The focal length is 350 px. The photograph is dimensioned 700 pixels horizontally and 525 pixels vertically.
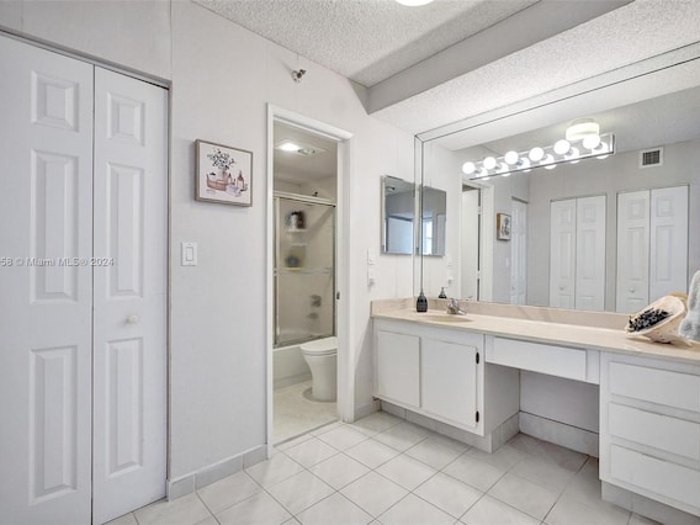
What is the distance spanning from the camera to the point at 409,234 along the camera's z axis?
301 cm

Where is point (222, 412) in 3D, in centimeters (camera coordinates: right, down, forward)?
(-69, 81, 188)

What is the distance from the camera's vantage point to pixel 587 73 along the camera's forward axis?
200 cm

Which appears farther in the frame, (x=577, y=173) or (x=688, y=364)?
(x=577, y=173)

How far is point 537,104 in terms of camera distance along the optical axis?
232 centimetres

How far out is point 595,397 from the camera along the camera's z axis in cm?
213

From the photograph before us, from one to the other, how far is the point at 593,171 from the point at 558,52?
0.75m

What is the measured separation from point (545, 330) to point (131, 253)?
2.22 metres

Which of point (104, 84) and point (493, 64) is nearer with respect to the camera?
point (104, 84)

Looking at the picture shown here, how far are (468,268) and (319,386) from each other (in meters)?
1.62

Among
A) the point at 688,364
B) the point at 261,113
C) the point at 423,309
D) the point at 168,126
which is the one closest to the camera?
the point at 688,364

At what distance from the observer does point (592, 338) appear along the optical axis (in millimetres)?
1786

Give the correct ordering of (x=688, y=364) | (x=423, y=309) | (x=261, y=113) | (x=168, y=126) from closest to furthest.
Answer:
1. (x=688, y=364)
2. (x=168, y=126)
3. (x=261, y=113)
4. (x=423, y=309)

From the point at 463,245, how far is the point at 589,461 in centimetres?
160

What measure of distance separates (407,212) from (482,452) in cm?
183

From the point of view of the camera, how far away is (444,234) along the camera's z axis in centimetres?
297

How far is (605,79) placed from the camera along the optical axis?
6.61ft

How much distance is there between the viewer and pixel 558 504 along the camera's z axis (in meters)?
1.68

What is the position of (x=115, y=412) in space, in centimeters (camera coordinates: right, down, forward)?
(-107, 68, 159)

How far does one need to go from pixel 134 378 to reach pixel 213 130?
131 cm

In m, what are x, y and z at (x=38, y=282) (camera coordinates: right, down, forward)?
(-1.26, 0.08, 1.42)

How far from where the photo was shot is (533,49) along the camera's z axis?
182 cm

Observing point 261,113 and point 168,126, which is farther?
point 261,113
